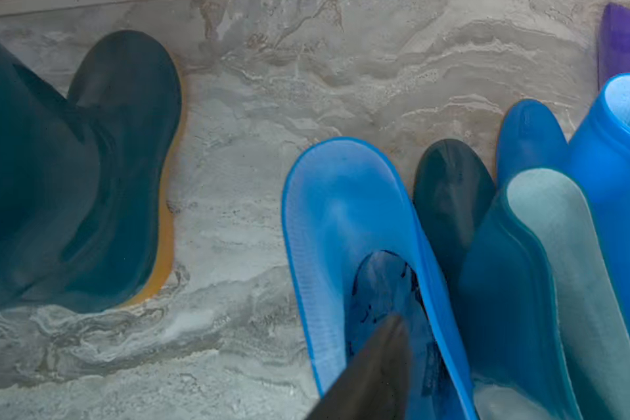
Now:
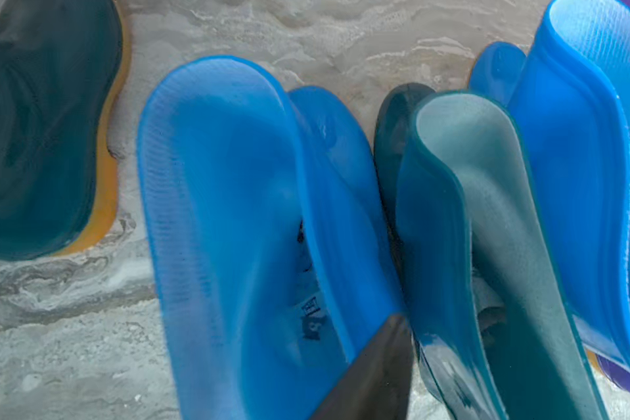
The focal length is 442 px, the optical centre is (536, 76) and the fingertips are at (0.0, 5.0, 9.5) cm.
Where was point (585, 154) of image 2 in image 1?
out of view
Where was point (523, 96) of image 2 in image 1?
[577, 163]
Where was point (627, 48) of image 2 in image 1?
out of view
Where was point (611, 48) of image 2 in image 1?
out of view
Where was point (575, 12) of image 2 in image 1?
[623, 91]
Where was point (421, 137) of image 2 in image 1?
[511, 206]
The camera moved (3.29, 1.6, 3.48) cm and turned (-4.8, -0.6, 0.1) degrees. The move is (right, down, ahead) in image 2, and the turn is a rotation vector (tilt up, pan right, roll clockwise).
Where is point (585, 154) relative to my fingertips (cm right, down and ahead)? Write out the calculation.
Same point in image 1: out of view, so can't triangulate
Depth ≈ 21.6 cm
Right of the camera ≈ 2.4 cm
Down from the camera ≈ 3.5 cm
From the fingertips = (right, down, depth) - fingertips = (2.4, 3.5, 21.6) - (0.0, 5.0, 9.5) = (2.4, -1.5, 12.1) cm
Between the fingers? no
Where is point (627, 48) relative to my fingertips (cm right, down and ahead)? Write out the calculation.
Same point in image 1: out of view, so can't triangulate
Depth ≈ 20.5 cm
Right of the camera = (x - centre x) × depth / focal length = (627 - 536) × 20.5 / 442 = 4.2 cm
Down from the camera = (y - centre y) × depth / focal length = (48 - 76) × 20.5 / 442 = -1.3 cm
From the fingertips = (right, down, depth) - fingertips = (4.2, -1.3, 20.5) - (0.0, 5.0, 9.5) = (4.2, -6.3, 11.0) cm
Between the fingers? no
